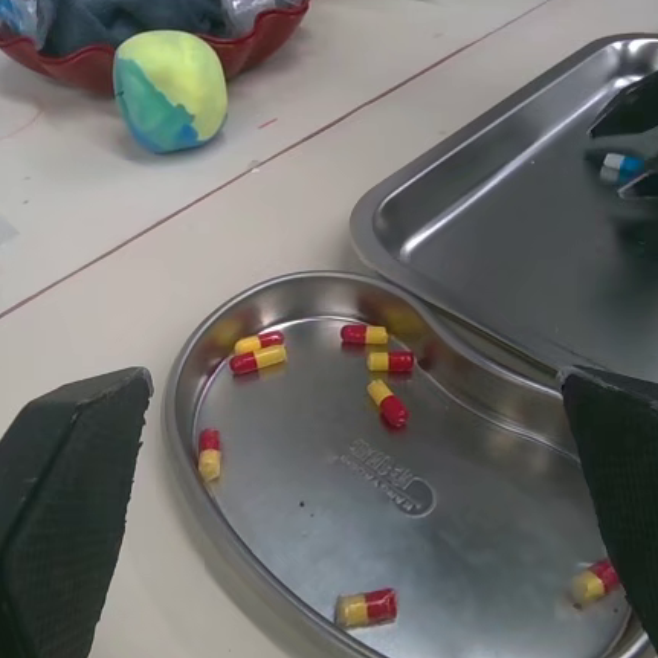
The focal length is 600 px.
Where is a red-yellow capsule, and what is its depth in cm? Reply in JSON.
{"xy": [246, 362], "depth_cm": 24.0}
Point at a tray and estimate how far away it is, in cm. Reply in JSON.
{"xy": [460, 510], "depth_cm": 19.4}
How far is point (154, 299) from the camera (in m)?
0.273
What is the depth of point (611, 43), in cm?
38.8
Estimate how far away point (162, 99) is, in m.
0.334
